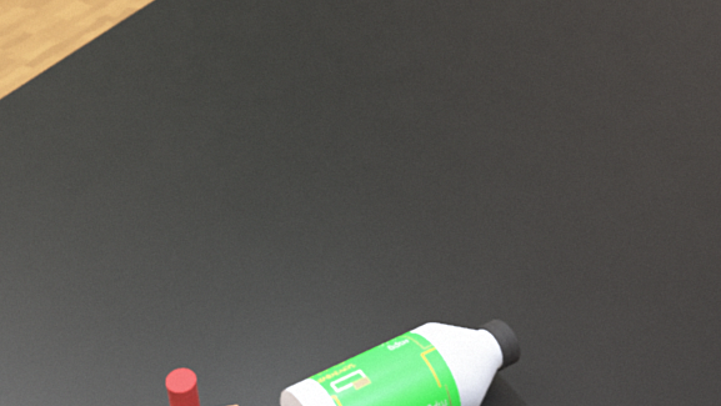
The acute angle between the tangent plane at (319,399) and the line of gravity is 87°.
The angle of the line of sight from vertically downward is 51°.
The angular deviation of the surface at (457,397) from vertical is 25°.
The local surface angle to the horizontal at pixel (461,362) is 31°.
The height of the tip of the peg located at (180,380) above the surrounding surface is 3 inches.
